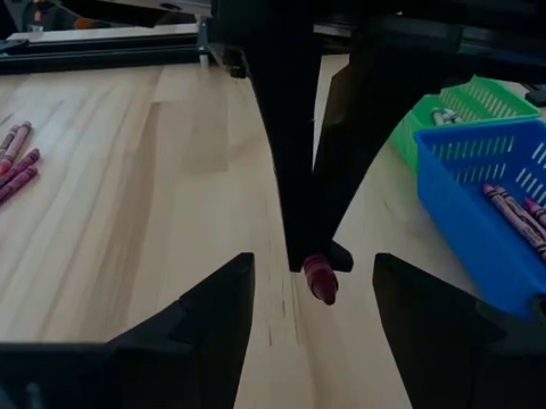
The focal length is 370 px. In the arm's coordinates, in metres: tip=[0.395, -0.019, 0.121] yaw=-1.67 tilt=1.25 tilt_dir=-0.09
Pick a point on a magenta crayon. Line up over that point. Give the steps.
Magenta crayon: at (534, 239)
Spot straight below the gripper: below the image
Error right in the image ≈ 0.167 m
Error up in the image ≈ 0.122 m
Image right, in the arm's axes = (cos(yaw), sin(yaw)) = (cos(-1.67), sin(-1.67)) = (-0.099, -0.995)
Image up, in the arm's axes = (-sin(yaw), cos(yaw)) = (0.995, -0.099)
Move = error right · image right + error up · image up = 0.167 · (-0.099, -0.995) + 0.122 · (0.995, -0.099) = (0.105, -0.178) m
Target = tip + move = (0.395, -0.019) + (0.105, -0.178) = (0.500, -0.197) m
Distance to move = √(0.105² + (-0.178)²) = 0.207 m
Lined up before moving (within 0.02 m)? 0.207 ≥ 0.02, so no
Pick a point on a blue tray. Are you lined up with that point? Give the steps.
Blue tray: at (516, 155)
Spot straight below the gripper: below the image
Error right in the image ≈ 0.180 m
Error up in the image ≈ 0.197 m
Image right, in the arm's axes = (cos(yaw), sin(yaw)) = (cos(-1.67), sin(-1.67)) = (-0.099, -0.995)
Image up, in the arm's axes = (-sin(yaw), cos(yaw)) = (0.995, -0.099)
Move = error right · image right + error up · image up = 0.180 · (-0.099, -0.995) + 0.197 · (0.995, -0.099) = (0.178, -0.199) m
Target = tip + move = (0.395, -0.019) + (0.178, -0.199) = (0.573, -0.218) m
Distance to move = √(0.178² + (-0.199)²) = 0.267 m
Lined up (within 0.02 m)? 0.267 ≥ 0.02, so no
